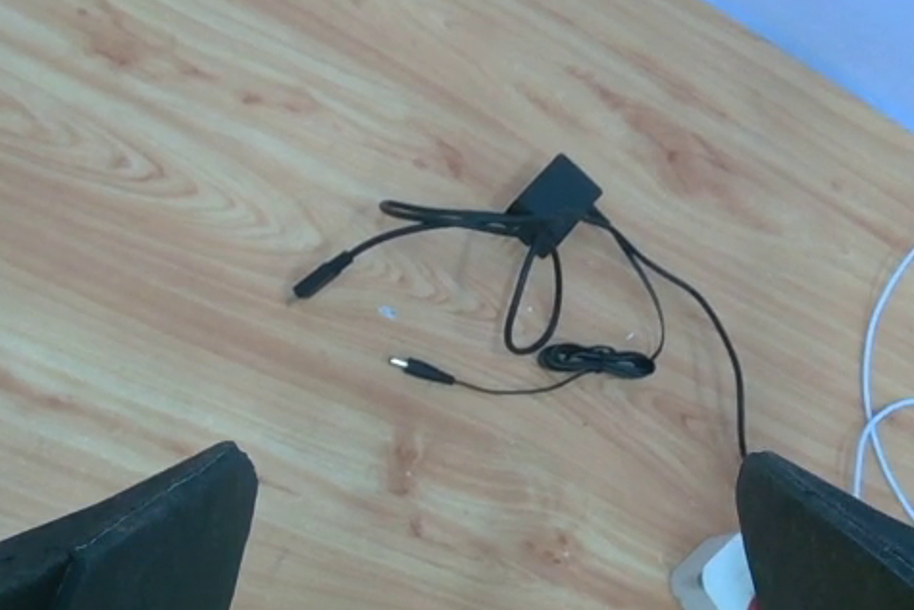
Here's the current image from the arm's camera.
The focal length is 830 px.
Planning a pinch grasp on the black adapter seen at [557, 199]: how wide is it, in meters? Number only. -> 0.035
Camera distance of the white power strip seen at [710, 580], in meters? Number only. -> 0.421
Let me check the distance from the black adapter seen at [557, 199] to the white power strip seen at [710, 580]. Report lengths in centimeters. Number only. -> 22.0
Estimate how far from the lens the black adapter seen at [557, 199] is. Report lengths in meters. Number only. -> 0.466
